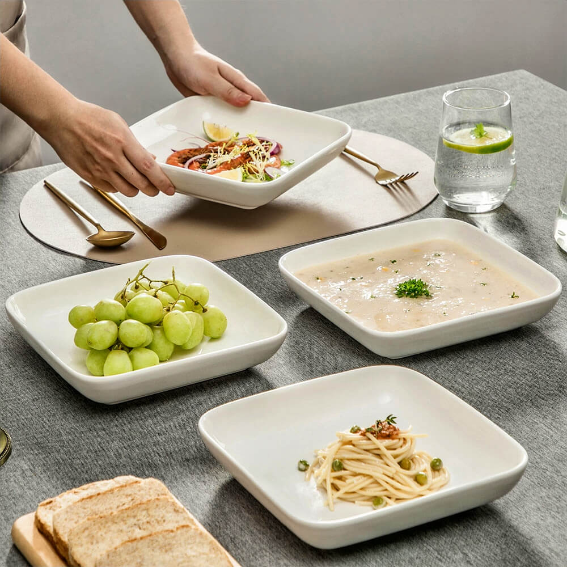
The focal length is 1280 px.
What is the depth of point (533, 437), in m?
1.026
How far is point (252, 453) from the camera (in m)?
1.001
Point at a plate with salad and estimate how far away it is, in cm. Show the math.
Position in the image: (238, 147)
Endpoints: (140, 142), (342, 149)
Apparent span = √((342 - 140)² + (149 - 142)²) = 202 px
Physical span ≈ 23.4 cm
Depth = focal length × physical span / apparent span = 1280 × 23.4 / 202 = 148.3 cm
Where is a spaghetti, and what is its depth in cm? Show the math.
Position in the image: (376, 466)
Endpoints: (300, 468), (444, 467)
Apparent span = √((444 - 300)² + (468 - 467)²) = 144 px
Physical span ≈ 10.8 cm
Depth = focal length × physical span / apparent span = 1280 × 10.8 / 144 = 96.0 cm
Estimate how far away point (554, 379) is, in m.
1.092
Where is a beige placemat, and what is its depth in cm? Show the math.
Position in the image: (238, 226)
Endpoints: (31, 232), (434, 186)
Apparent span = √((434 - 31)² + (232 - 186)²) = 406 px
Physical span ≈ 44.4 cm
Depth = focal length × physical span / apparent span = 1280 × 44.4 / 406 = 140.0 cm
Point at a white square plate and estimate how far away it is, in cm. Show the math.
Position in the image: (346, 404)
Endpoints: (206, 443), (525, 454)
Apparent span = √((525 - 206)² + (454 - 443)²) = 319 px
Physical span ≈ 24.9 cm
Depth = focal length × physical span / apparent span = 1280 × 24.9 / 319 = 99.9 cm
